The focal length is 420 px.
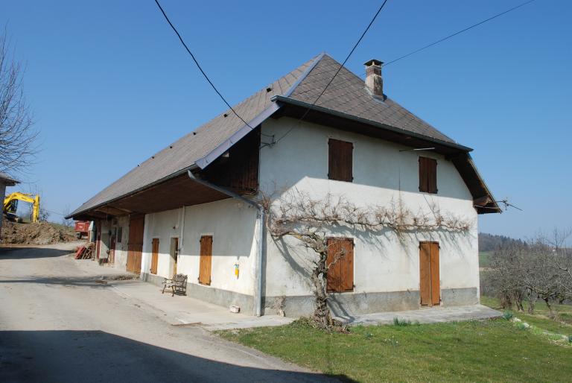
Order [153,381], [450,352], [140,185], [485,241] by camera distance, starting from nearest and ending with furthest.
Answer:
[153,381], [450,352], [140,185], [485,241]

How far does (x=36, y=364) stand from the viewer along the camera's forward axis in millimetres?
5766

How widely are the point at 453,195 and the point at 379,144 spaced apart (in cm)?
403

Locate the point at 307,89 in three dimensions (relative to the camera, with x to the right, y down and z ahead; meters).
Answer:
(0.59, -2.85, 11.66)

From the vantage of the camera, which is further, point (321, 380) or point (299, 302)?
point (299, 302)

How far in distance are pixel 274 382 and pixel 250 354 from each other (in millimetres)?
1594

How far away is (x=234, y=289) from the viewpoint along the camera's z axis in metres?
11.3

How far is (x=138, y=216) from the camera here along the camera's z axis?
20484 millimetres

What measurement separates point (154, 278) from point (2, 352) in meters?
11.3

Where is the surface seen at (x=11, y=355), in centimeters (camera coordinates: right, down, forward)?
(-405, 242, 614)

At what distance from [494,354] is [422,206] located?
653 centimetres

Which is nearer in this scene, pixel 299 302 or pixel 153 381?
pixel 153 381

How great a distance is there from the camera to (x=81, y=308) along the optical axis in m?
10.6

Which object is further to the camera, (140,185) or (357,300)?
(140,185)

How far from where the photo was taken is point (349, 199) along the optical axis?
40.3 feet

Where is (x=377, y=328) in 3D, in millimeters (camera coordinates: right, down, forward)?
(2180, 3265, 9945)

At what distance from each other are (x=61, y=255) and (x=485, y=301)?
28468 mm

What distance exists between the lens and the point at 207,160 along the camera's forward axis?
31.5ft

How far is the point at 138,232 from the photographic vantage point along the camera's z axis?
20609 millimetres

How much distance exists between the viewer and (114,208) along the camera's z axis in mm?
21438

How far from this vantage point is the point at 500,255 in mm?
22188

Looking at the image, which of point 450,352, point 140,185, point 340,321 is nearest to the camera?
point 450,352

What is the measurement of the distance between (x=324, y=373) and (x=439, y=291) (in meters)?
9.50
